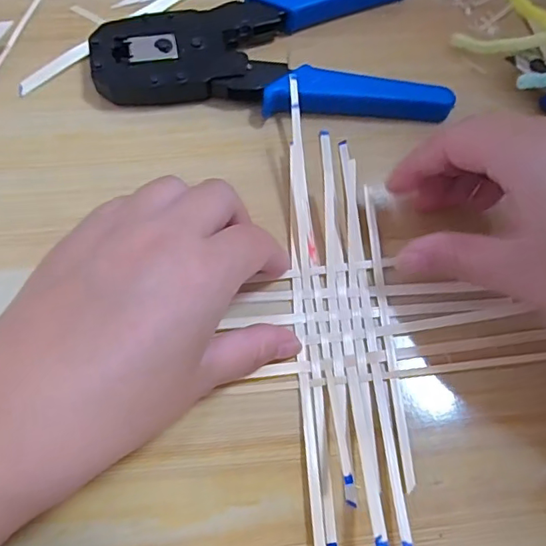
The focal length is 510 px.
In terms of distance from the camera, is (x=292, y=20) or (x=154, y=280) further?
(x=292, y=20)

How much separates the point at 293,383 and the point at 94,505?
0.330 ft

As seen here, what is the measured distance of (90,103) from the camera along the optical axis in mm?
290

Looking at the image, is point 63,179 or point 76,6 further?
point 76,6

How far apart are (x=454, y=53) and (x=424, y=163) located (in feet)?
0.418

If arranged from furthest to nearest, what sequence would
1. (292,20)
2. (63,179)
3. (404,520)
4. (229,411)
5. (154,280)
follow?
(292,20), (63,179), (229,411), (404,520), (154,280)

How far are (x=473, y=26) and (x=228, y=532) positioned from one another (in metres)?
0.324

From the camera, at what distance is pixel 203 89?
28.6 centimetres

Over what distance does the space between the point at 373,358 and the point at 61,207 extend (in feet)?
0.582

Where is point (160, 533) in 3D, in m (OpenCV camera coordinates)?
(-0.048, 0.111, 0.209)

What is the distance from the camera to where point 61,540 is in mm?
203

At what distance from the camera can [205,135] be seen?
29.0 cm

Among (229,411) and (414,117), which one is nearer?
(229,411)

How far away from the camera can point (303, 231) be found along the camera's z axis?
0.262 meters

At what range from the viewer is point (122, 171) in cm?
27.9

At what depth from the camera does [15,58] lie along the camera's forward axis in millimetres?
298

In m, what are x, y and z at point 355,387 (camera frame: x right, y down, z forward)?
(0.038, 0.054, 0.236)

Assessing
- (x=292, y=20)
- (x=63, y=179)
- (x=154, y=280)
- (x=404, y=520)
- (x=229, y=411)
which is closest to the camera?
(x=154, y=280)

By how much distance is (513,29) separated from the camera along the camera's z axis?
0.322m

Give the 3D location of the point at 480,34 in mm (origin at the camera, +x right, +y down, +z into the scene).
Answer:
(129, -148, 327)

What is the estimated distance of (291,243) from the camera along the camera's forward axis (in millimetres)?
261

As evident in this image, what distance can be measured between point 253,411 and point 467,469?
0.102 meters

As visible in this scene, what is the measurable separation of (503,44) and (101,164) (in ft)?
0.784
